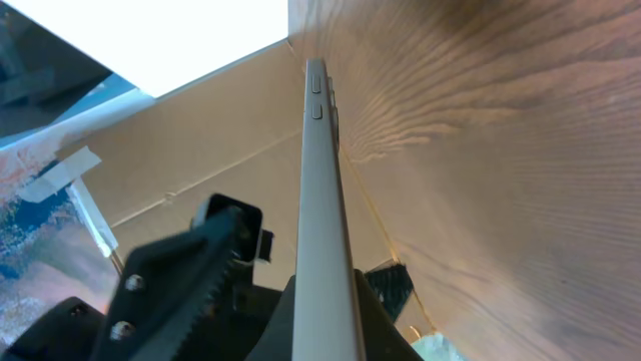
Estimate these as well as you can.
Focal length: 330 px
Question: What distance is the surface at (615, 248) from the camera at?
A. 31.3 centimeters B. 50.6 centimeters C. 19.4 centimeters D. 12.0 centimeters
Answer: C

Question: Which is farther out, the surface at (599, 32) or the surface at (67, 211)?
A. the surface at (67, 211) B. the surface at (599, 32)
Answer: A

Question: Is the separation between the surface at (423, 236) and the camera under 80 centimeters?
A. Yes B. No
Answer: A

Question: Which of the two, the surface at (185, 105) or the surface at (234, 321), is further from the camera?
A. the surface at (234, 321) B. the surface at (185, 105)
Answer: B

